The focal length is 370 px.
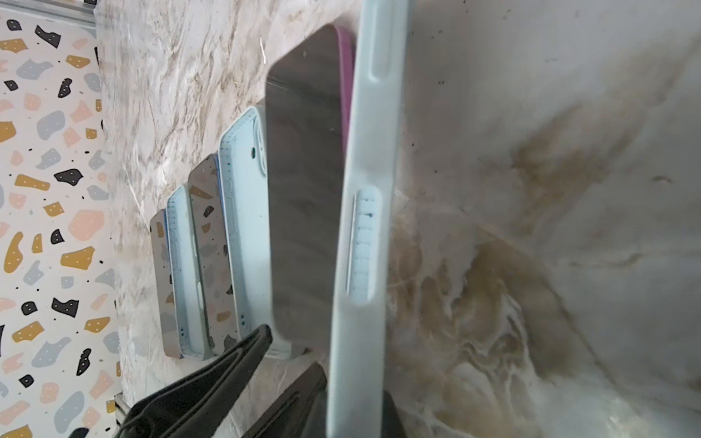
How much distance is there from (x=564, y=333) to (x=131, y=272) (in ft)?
2.011

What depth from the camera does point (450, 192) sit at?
14.2 cm

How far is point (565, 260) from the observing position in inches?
4.48

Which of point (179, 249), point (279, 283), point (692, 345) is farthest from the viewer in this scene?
point (179, 249)

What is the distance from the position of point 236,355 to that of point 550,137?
0.484 feet

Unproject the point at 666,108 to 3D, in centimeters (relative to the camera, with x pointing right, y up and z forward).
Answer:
(8.0, 2.6, 9.3)

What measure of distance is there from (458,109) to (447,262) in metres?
0.055

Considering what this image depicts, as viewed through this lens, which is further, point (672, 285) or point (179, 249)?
point (179, 249)

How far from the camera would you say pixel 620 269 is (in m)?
0.103

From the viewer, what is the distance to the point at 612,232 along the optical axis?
0.342ft

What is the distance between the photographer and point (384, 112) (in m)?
0.079

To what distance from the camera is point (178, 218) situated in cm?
38.0

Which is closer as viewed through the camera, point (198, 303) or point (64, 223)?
point (198, 303)

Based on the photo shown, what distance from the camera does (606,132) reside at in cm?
10.3

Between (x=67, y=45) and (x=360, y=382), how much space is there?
3.189 feet

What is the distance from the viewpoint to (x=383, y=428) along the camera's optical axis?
80mm

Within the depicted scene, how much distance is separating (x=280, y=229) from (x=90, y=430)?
74.2 centimetres

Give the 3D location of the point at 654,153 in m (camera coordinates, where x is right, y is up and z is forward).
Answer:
(0.079, 0.016, 0.095)

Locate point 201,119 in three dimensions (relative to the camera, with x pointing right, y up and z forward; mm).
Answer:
(-134, 84, 332)

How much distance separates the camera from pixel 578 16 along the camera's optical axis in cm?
10.5

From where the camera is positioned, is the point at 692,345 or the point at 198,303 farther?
the point at 198,303

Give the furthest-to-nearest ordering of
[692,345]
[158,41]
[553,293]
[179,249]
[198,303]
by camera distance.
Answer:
1. [158,41]
2. [179,249]
3. [198,303]
4. [553,293]
5. [692,345]

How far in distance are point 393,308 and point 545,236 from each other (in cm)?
7.5
